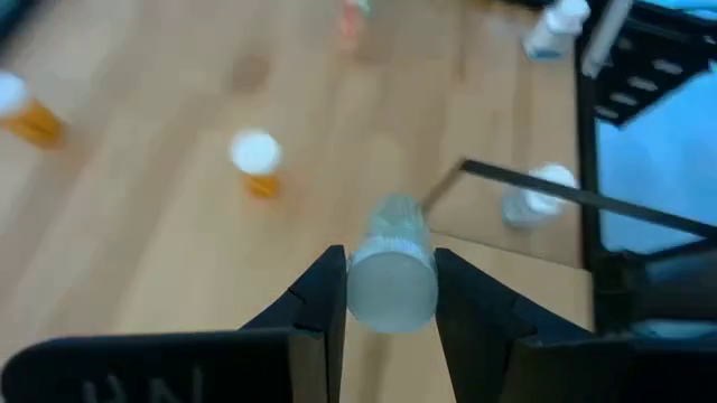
I need the width of the wide white cap at (x=254, y=151). Give it in millimetres. Answer: 47 mm
Which object, the wide white cap at (x=254, y=151) or the small bottle at (x=549, y=40), has more distance to the camera? Answer: the small bottle
